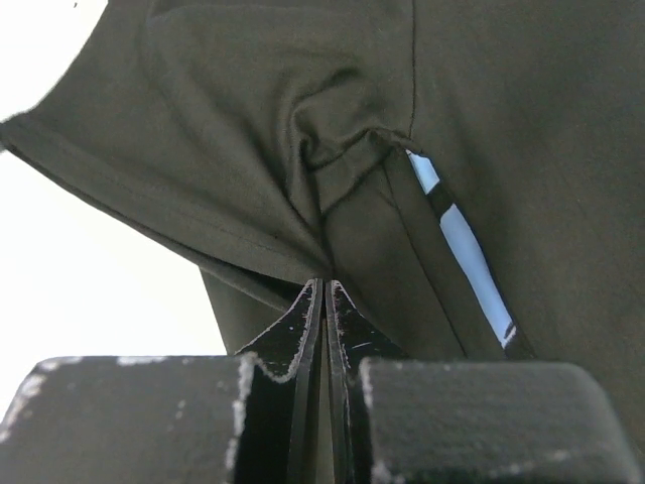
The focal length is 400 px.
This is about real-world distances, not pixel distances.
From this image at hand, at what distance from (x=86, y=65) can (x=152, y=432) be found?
0.780 feet

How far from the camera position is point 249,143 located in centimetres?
16.3

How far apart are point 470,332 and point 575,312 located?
3.1 cm

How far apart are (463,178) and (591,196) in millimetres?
37

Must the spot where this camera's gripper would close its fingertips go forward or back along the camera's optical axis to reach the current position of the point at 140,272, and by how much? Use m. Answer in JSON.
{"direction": "forward", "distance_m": 0.069}

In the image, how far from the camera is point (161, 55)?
0.184 metres

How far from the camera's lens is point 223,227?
0.165m

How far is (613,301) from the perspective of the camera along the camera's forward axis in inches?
4.36

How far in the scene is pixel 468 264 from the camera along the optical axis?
130 millimetres

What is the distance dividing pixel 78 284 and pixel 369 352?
0.230 metres

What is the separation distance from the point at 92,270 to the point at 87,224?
0.030m

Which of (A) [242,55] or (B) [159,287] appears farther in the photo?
(B) [159,287]

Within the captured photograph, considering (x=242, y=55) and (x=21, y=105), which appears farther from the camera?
(x=21, y=105)

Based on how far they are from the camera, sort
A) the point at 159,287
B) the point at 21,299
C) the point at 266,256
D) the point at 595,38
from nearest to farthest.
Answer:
the point at 595,38 → the point at 266,256 → the point at 159,287 → the point at 21,299

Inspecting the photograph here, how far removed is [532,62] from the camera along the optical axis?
0.406 feet

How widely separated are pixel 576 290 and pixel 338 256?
0.077 metres

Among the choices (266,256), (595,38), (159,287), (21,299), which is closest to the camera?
(595,38)

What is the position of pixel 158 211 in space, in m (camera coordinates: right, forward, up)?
(-0.076, 0.180, 0.012)

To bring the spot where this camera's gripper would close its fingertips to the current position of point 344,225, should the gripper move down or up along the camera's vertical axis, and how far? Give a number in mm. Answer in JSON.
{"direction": "up", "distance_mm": 22}

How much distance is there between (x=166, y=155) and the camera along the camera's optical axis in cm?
18.4

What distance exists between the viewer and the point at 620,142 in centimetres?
11.3

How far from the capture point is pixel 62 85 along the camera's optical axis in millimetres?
211

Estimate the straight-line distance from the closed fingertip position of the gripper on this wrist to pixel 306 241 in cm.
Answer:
1.7

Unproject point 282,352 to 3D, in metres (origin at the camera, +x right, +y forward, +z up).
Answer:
(-0.009, 0.081, -0.024)

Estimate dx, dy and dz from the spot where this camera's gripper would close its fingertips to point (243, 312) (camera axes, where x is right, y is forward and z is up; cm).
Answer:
(-3.4, 2.0, -1.5)

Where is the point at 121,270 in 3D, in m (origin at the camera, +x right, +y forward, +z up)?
(-0.118, 0.226, -0.019)
